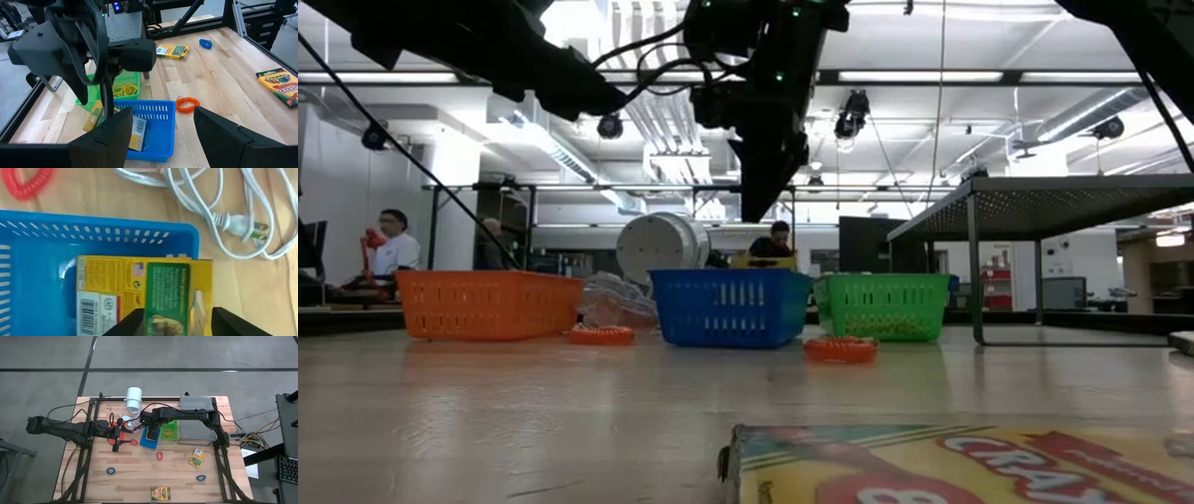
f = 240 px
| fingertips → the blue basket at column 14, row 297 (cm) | 16 |
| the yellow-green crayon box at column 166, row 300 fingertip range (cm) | 5 |
